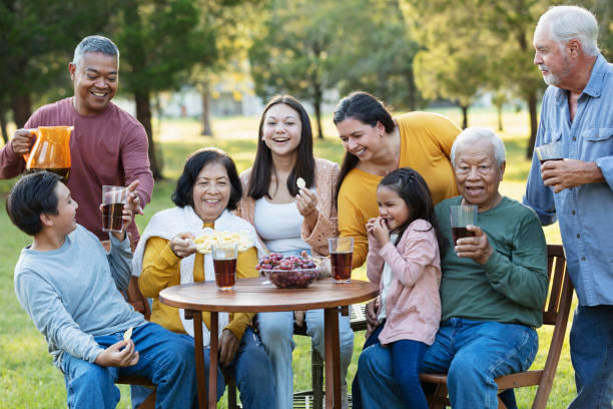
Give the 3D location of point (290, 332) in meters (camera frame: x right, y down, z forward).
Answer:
(-0.08, 0.67, 3.99)

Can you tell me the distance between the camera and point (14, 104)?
16922mm

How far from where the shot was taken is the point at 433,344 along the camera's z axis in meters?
3.68

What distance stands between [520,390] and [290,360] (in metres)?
2.04

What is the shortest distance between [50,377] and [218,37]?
13261 mm

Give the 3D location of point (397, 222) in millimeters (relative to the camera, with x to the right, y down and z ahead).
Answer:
(458, 89, 3834)

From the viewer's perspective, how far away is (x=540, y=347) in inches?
245

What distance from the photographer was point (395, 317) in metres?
3.71

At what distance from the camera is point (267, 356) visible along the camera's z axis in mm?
3885

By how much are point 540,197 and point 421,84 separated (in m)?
19.3

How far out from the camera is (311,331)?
4125 millimetres

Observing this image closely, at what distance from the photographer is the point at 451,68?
2044cm

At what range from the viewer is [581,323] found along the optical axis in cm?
377

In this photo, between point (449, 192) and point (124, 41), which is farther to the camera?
point (124, 41)

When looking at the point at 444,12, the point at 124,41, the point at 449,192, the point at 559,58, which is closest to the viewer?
the point at 559,58

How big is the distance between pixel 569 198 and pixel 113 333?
2308mm

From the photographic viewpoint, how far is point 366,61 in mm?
32469

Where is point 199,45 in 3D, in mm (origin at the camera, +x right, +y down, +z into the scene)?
(-2224, -3310, 15805)

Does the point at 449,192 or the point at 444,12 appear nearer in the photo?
the point at 449,192

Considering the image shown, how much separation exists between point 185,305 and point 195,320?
0.95 ft

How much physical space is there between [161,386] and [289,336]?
704mm

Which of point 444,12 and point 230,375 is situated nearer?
point 230,375

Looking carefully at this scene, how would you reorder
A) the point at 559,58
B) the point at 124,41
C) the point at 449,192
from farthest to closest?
the point at 124,41 → the point at 449,192 → the point at 559,58
